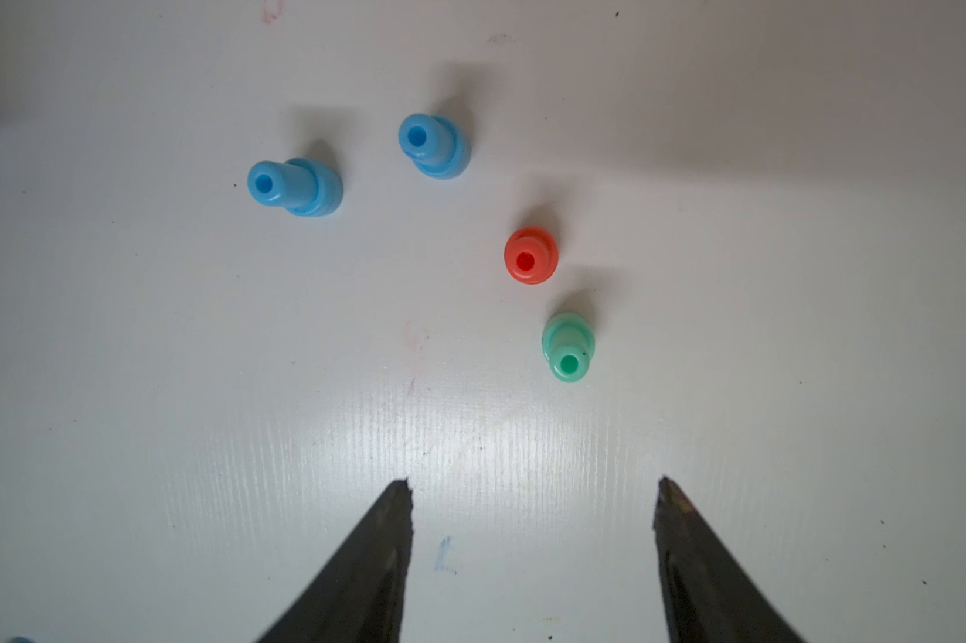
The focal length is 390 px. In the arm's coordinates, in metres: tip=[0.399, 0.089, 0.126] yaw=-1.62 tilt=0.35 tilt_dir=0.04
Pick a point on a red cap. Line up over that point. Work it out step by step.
Red cap: pixel (529, 251)
Going straight down, the gripper lands at: (541, 358)
Gap right in the picture: about -0.006 m
Gap up in the picture: about 0.055 m
Picture right, in the arm's axes = (cos(yaw), sin(yaw)) = (cos(-1.62), sin(-1.62)) = (-0.049, -0.999)
Picture up, in the arm's axes = (-sin(yaw), cos(yaw)) = (0.999, -0.049)
Move = gap right * picture right + gap up * picture up = -0.006 * (-0.049, -0.999) + 0.055 * (0.999, -0.049) = (0.055, 0.003) m
Goal = tip + move = (0.399, 0.089) + (0.055, 0.003) = (0.454, 0.092) m
Length of the move = sqrt(0.055^2 + 0.003^2) = 0.055 m
Lined up already (within 0.02 m)? 0.055 >= 0.02, so no
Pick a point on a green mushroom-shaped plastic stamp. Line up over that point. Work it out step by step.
Green mushroom-shaped plastic stamp: pixel (568, 334)
Going straight down, the gripper lands at: (541, 358)
Gap right in the picture: about 0.012 m
Gap up in the picture: about 0.019 m
Picture right, in the arm's axes = (cos(yaw), sin(yaw)) = (cos(-1.62), sin(-1.62)) = (-0.049, -0.999)
Picture up, in the arm's axes = (-sin(yaw), cos(yaw)) = (0.999, -0.049)
Move = gap right * picture right + gap up * picture up = 0.012 * (-0.049, -0.999) + 0.019 * (0.999, -0.049) = (0.018, -0.013) m
Goal = tip + move = (0.399, 0.089) + (0.018, -0.013) = (0.417, 0.076) m
Length of the move = sqrt(0.018^2 + (-0.013)^2) = 0.022 m
Lined up already (within 0.02 m)? 0.022 >= 0.02, so no
